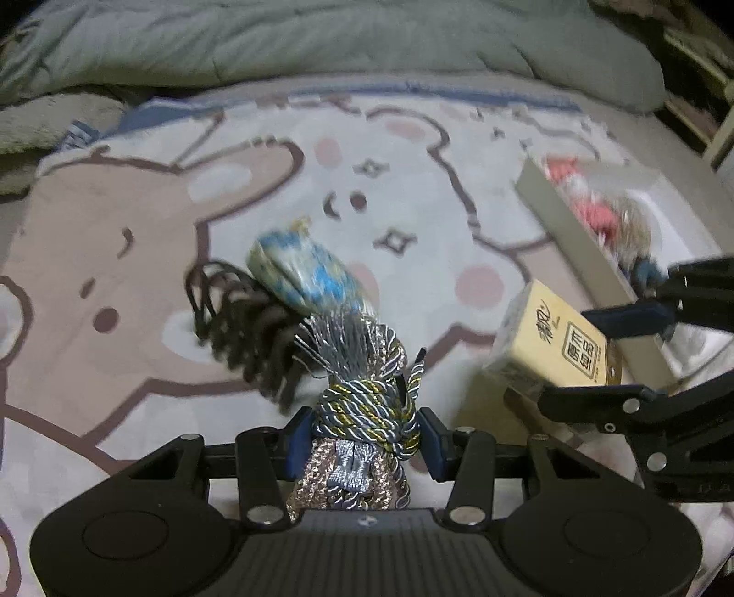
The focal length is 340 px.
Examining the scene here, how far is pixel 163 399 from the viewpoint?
0.635ft

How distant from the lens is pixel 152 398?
0.193 metres

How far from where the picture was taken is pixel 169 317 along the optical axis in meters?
0.223

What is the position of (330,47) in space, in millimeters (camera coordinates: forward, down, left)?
(425, -491, 61)

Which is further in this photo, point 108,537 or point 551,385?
point 551,385

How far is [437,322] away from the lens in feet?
0.780

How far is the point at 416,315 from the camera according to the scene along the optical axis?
23.9 centimetres

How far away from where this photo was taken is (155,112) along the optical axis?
30.9 centimetres

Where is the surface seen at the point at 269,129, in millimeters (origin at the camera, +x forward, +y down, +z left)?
(323, -232, 108)

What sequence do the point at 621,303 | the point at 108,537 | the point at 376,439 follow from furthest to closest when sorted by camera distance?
the point at 621,303
the point at 376,439
the point at 108,537

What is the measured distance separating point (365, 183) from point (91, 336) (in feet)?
0.901

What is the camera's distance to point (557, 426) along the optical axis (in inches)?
8.00

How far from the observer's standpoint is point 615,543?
4.2 cm

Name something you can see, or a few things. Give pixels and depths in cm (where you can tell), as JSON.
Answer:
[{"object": "white box", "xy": [573, 239], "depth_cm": 27.4}, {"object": "blue brocade pouch", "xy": [307, 275], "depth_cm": 16.2}, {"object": "grey duvet", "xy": [320, 41]}]

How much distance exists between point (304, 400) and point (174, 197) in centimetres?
24.3

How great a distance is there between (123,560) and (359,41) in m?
0.683

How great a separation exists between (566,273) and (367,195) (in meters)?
0.199

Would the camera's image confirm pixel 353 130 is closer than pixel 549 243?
No
